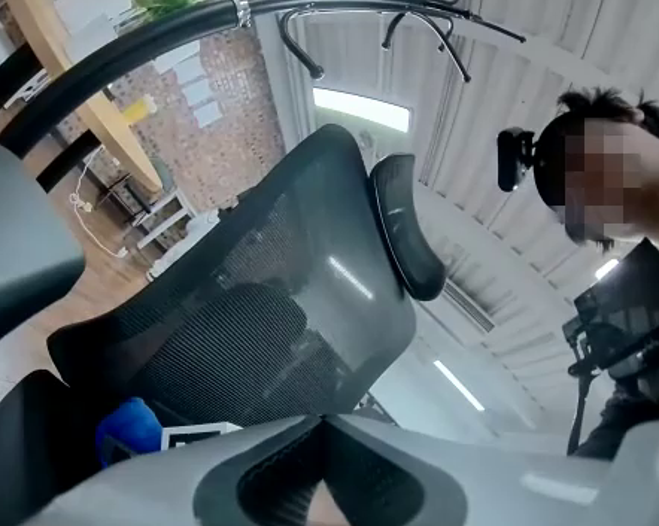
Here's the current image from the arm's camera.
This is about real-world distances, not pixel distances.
Report the point-to-point distance between pixel column 322, row 189 and pixel column 434, row 195. Answer: around 2.41 metres
Camera distance of pixel column 307, row 111? Answer: around 2.54 metres
Next, the distance between pixel column 327, row 258 and pixel column 321, row 365. Answer: around 0.18 metres
Pixel column 307, row 111 is how far from pixel column 163, row 201? Answer: around 1.99 metres
